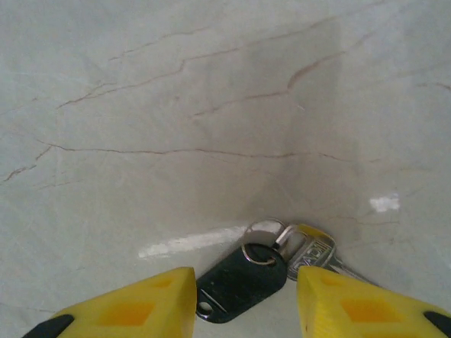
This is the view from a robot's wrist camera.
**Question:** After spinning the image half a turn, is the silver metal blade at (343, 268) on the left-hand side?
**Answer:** yes

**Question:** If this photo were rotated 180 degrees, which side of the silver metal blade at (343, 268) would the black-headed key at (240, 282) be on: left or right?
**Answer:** right

